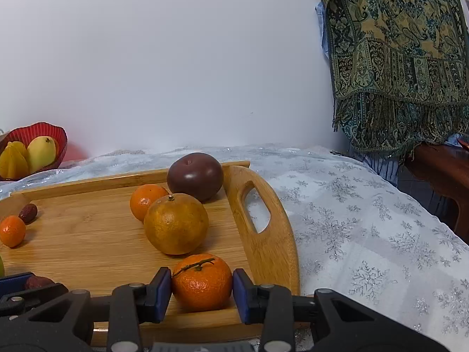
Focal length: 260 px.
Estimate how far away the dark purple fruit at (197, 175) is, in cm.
29.3
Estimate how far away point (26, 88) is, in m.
0.562
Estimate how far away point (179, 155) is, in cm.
52.2
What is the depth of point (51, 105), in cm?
59.5
